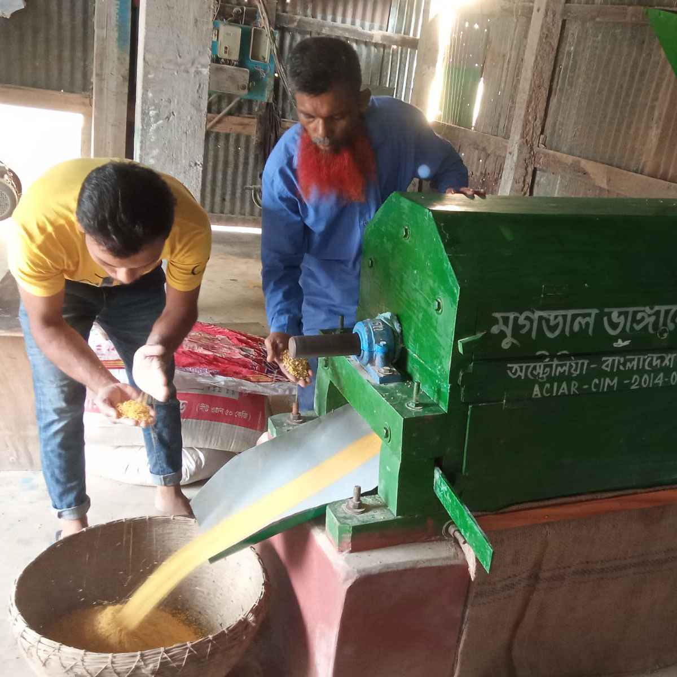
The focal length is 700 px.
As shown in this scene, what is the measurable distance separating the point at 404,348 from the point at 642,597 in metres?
0.90

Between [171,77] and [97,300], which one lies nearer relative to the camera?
[97,300]

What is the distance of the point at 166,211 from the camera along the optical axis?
63.2 inches

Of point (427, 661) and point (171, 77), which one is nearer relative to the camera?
point (427, 661)

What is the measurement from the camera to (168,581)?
173 cm

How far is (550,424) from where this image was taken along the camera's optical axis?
1.45 metres

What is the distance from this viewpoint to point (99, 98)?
463 centimetres

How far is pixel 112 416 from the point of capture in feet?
6.20

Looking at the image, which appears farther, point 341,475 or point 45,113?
point 45,113

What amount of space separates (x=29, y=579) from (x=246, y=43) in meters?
5.19

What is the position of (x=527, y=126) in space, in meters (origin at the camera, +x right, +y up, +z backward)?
(1.21, 1.36, -4.46)

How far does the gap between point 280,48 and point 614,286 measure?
18.7 ft

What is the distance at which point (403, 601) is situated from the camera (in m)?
1.42

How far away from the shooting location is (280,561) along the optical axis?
1705mm

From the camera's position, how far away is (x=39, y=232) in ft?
5.57

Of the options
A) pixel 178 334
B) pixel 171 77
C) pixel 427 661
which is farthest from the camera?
pixel 171 77

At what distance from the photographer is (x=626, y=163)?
11.7ft

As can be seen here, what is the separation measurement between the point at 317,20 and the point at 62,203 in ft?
17.2

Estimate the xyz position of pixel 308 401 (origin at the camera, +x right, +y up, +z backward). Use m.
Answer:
(-0.11, -0.22, -2.48)

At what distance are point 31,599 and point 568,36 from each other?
13.1 feet

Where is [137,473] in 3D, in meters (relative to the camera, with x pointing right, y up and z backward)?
(-0.76, -0.51, -2.63)

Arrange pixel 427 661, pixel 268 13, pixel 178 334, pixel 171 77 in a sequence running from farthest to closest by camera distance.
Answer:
pixel 268 13
pixel 171 77
pixel 178 334
pixel 427 661

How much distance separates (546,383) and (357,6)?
5.98 metres
